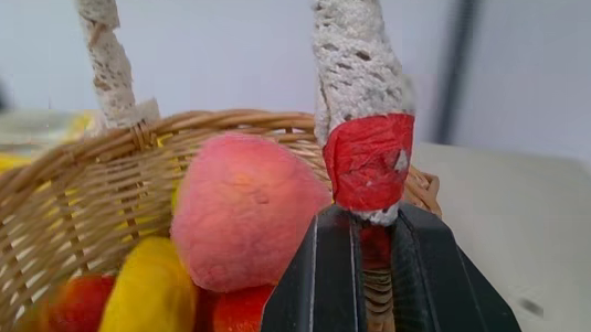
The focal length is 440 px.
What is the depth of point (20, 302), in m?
0.203
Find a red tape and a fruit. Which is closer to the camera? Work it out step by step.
Red tape: pixel (365, 147), depth ≈ 8.3 cm
Fruit: pixel (251, 197), depth ≈ 17.2 cm
Comparison: 8.3 < 17.2
Closer to the camera: red tape
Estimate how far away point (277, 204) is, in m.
0.174
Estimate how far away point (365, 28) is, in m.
0.084
